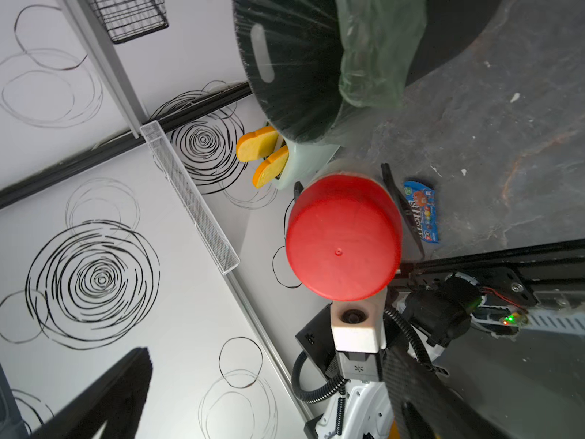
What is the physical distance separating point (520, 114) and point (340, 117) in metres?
0.265

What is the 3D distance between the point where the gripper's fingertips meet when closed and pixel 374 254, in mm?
70

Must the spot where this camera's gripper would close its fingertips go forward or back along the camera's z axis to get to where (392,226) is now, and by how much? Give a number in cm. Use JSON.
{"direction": "forward", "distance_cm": 3.3}

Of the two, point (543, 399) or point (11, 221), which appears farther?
point (11, 221)

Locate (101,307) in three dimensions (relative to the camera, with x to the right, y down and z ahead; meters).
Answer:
(-0.507, 0.218, 0.602)

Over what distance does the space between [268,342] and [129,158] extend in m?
0.654

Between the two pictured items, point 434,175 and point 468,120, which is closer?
point 468,120

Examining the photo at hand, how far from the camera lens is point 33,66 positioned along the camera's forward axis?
431 mm

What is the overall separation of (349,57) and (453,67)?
0.872ft

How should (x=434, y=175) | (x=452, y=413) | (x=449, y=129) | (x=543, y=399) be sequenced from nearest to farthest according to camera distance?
(x=452, y=413) < (x=449, y=129) < (x=434, y=175) < (x=543, y=399)

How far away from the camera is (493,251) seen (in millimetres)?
458

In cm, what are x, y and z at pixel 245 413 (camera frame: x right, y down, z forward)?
(-12.5, 47.2, 63.3)

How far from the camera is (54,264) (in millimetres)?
595

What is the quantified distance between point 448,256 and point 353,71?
46.4 cm

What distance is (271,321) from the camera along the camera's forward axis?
2.315 feet

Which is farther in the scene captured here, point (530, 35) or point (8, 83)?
point (8, 83)

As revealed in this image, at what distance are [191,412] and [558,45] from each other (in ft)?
2.900

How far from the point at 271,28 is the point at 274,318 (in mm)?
636

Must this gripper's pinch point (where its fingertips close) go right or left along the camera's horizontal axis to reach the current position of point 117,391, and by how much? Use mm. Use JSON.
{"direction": "left", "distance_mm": 44}

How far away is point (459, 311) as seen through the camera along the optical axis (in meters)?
0.454

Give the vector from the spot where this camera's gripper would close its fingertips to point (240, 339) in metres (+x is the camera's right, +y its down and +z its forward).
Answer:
(-0.141, 0.260, 0.577)

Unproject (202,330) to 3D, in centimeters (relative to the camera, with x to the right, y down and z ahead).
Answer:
(-25.1, 28.5, 65.1)

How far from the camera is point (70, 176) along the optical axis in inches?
25.49

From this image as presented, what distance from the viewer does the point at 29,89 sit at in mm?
455

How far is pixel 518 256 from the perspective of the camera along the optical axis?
16.77 inches

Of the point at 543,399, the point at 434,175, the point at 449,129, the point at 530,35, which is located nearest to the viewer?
the point at 530,35

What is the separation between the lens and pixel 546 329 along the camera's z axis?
17.51 inches
